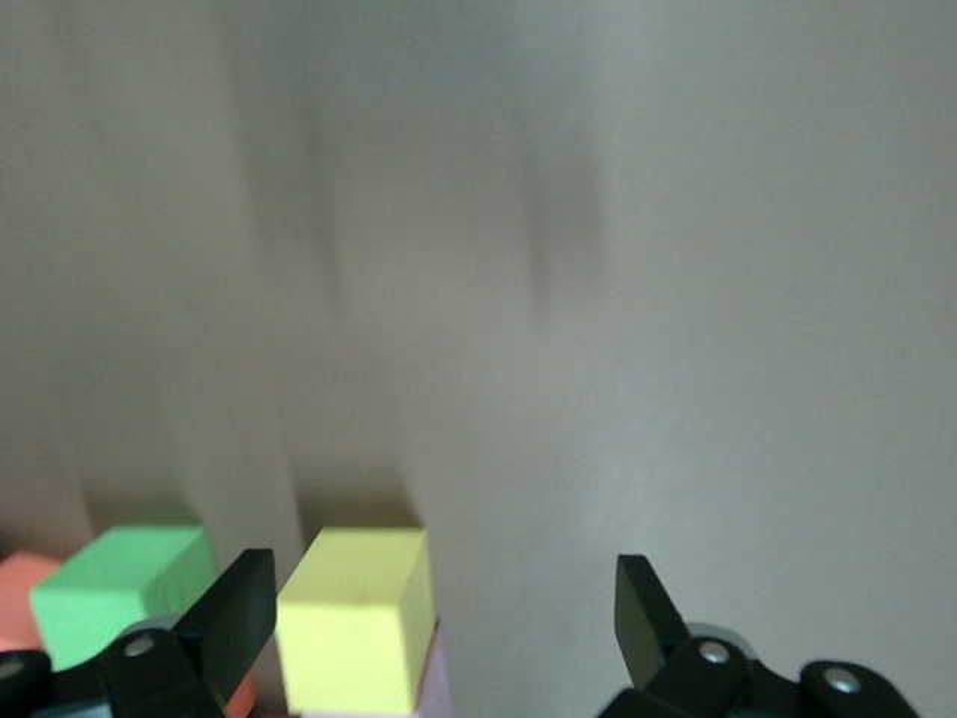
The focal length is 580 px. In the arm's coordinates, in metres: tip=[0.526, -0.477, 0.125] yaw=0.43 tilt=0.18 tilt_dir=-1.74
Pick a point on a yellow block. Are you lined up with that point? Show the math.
Yellow block: pixel (356, 605)
Going straight down, the gripper lands at: (489, 426)
Offset right in the picture ≈ -0.054 m
Offset up in the picture ≈ -0.063 m
Picture right, in the arm's axes = (cos(yaw), sin(yaw)) = (cos(0.43), sin(0.43)) = (0.909, 0.417)
Picture up, in the arm's axes = (-sin(yaw), cos(yaw)) = (-0.417, 0.909)
Move = offset right × picture right + offset up × picture up = -0.054 × (0.909, 0.417) + (-0.063) × (-0.417, 0.909) = (-0.023, -0.080) m
New position = tip + move = (0.526, -0.477) + (-0.023, -0.080) = (0.503, -0.557) m
Length of the move = √((-0.023)² + (-0.080)²) = 0.083 m
Lined up (within 0.02 m)? 0.083 ≥ 0.02, so no
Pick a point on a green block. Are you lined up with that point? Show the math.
Green block: pixel (141, 572)
Going straight down, the gripper lands at: (489, 426)
Offset right in the picture ≈ -0.174 m
Offset up in the picture ≈ -0.067 m
Picture right, in the arm's axes = (cos(yaw), sin(yaw)) = (cos(0.43), sin(0.43)) = (0.909, 0.417)
Picture up, in the arm's axes = (-sin(yaw), cos(yaw)) = (-0.417, 0.909)
Move = offset right × picture right + offset up × picture up = -0.174 × (0.909, 0.417) + (-0.067) × (-0.417, 0.909) = (-0.130, -0.133) m
New position = tip + move = (0.526, -0.477) + (-0.130, -0.133) = (0.396, -0.610) m
Length of the move = √((-0.130)² + (-0.133)²) = 0.186 m
Lined up (within 0.02 m)? 0.186 ≥ 0.02, so no
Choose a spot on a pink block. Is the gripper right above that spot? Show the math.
Pink block: pixel (24, 569)
Going straight down, the gripper lands at: (489, 426)
Offset right in the picture ≈ -0.272 m
Offset up in the picture ≈ -0.090 m
Picture right, in the arm's axes = (cos(yaw), sin(yaw)) = (cos(0.43), sin(0.43)) = (0.909, 0.417)
Picture up, in the arm's axes = (-sin(yaw), cos(yaw)) = (-0.417, 0.909)
Move = offset right × picture right + offset up × picture up = -0.272 × (0.909, 0.417) + (-0.090) × (-0.417, 0.909) = (-0.210, -0.195) m
New position = tip + move = (0.526, -0.477) + (-0.210, -0.195) = (0.316, -0.672) m
Length of the move = √((-0.210)² + (-0.195)²) = 0.287 m
Lined up (within 0.02 m)? 0.287 ≥ 0.02, so no
